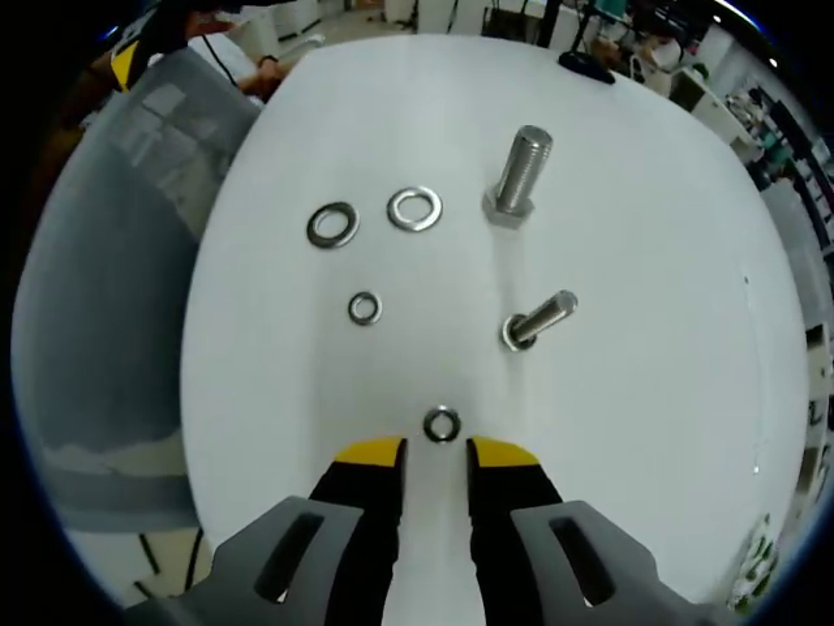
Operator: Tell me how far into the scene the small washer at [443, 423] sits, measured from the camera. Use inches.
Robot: Approx. 5.2 in
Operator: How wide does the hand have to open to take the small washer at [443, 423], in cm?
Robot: Approx. 1.9 cm
